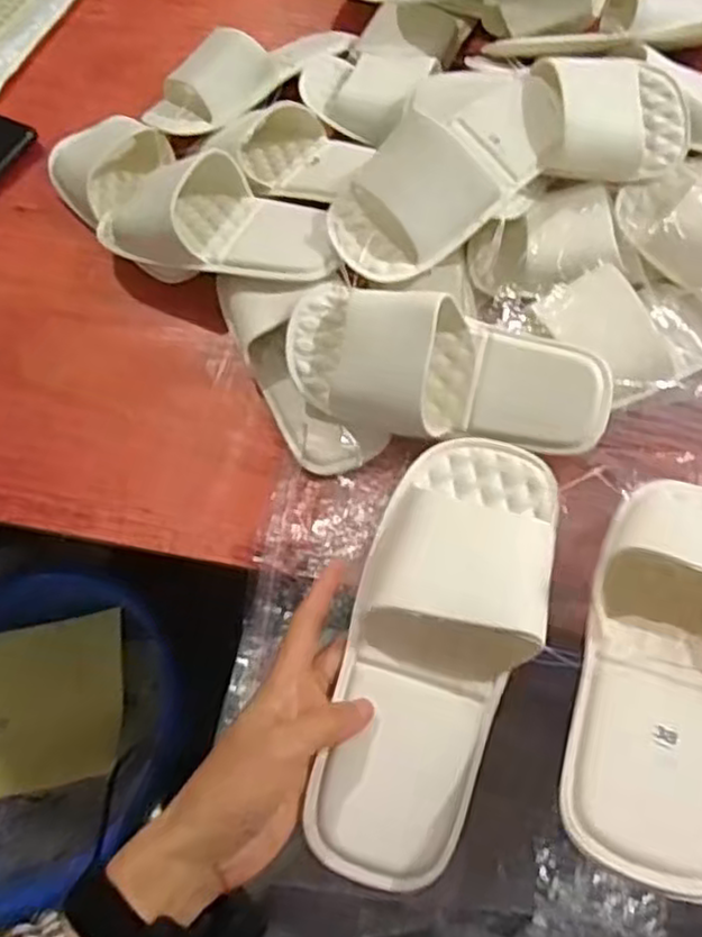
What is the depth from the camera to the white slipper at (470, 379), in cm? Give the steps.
Edges: (286, 349), (613, 390)
Actual size across the view ≈ 23.7 cm
Size in pixels = sqrt((613 - 286)^2 + (390 - 349)^2) = 330 px
Focal length ≈ 770 px
Depth = focal length * actual size / size in pixels = 770 * 23.7 / 330 = 55.3 cm
